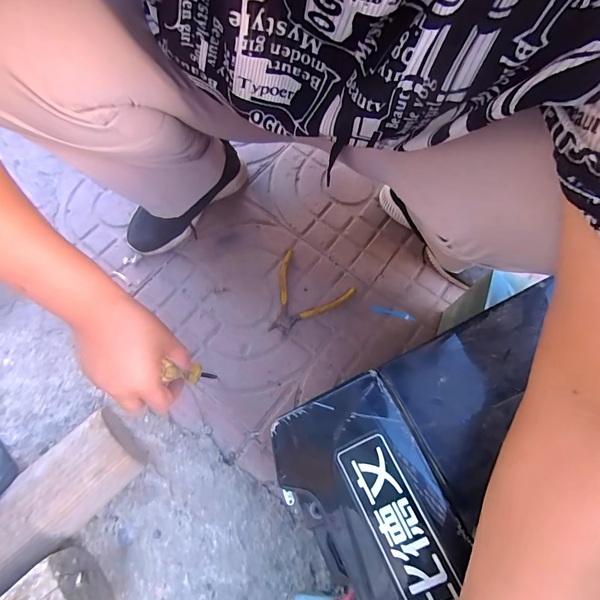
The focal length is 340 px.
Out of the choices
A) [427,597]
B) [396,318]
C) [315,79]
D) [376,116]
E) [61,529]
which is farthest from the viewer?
[396,318]

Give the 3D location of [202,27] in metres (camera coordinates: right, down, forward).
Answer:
(-0.062, -0.173, 0.215)

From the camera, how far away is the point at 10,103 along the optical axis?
0.250m

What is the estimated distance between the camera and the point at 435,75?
175 mm

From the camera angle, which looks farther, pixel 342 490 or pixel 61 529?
pixel 61 529

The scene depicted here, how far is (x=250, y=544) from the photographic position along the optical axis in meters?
0.415

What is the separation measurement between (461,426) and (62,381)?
1.687 ft

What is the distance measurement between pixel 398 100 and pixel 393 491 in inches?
11.77

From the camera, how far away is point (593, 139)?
0.148 m

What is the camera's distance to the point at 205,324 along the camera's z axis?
0.546m

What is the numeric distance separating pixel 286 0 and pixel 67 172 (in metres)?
0.640

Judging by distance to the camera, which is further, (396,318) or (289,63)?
(396,318)

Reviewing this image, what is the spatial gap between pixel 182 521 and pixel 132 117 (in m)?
0.456

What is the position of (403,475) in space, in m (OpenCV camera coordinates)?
(0.091, 0.153, 0.295)

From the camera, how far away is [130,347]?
30.9 centimetres

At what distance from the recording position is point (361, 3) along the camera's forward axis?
16.1 cm

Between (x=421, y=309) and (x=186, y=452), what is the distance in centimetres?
41.1

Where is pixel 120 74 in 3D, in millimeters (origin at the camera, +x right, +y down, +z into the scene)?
(-145, -183, 275)

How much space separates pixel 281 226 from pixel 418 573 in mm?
502

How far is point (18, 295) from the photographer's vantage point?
529 millimetres

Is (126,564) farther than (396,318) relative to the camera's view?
No

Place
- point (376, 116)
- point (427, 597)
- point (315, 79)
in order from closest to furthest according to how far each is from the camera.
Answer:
point (376, 116) → point (315, 79) → point (427, 597)

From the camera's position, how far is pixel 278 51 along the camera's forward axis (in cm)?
21.8
